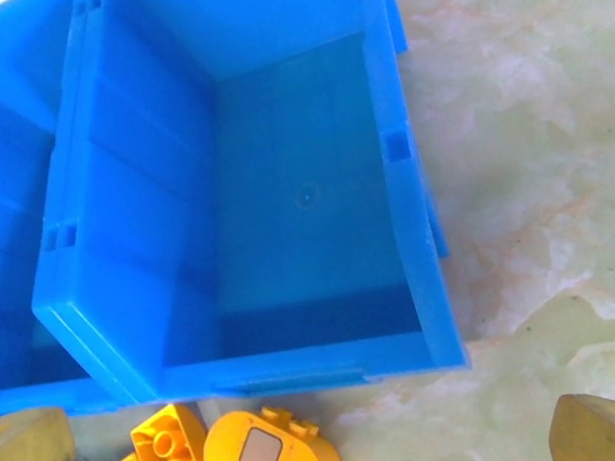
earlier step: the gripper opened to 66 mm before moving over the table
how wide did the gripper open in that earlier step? 66 mm
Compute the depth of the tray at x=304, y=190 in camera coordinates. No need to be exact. approximately 0.30 metres
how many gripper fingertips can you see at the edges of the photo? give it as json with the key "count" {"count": 2}
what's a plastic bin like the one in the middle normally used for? storing and sorting small items
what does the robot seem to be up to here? it seems to be sorting toy bricks into plastic bins.
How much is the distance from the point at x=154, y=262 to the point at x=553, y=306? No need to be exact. approximately 0.20 metres
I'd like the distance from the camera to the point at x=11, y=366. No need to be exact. approximately 0.32 metres
